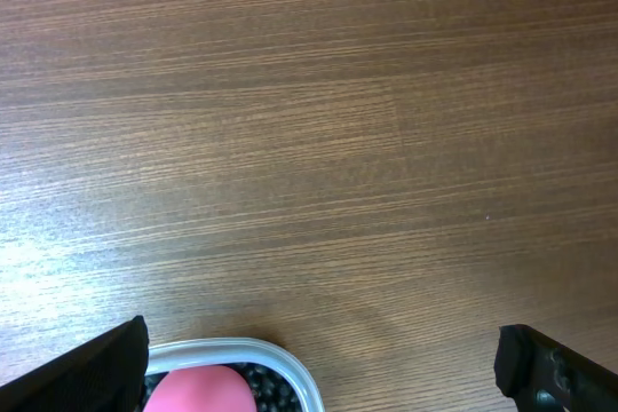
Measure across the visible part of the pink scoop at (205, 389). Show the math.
Physical size ~ 5.2 cm
Opposite edges: (155, 389), (250, 389)
Apparent size = 250 - 155 = 95 px
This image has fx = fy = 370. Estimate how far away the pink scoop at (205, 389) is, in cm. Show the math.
Depth = focal length * physical size / apparent size = 370 * 5.2 / 95 = 20.3 cm
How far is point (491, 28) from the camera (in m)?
0.289
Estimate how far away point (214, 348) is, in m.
0.199
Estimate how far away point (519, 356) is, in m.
0.090
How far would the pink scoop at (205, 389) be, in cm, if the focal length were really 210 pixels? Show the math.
Depth = focal length * physical size / apparent size = 210 * 5.2 / 95 = 11.5 cm
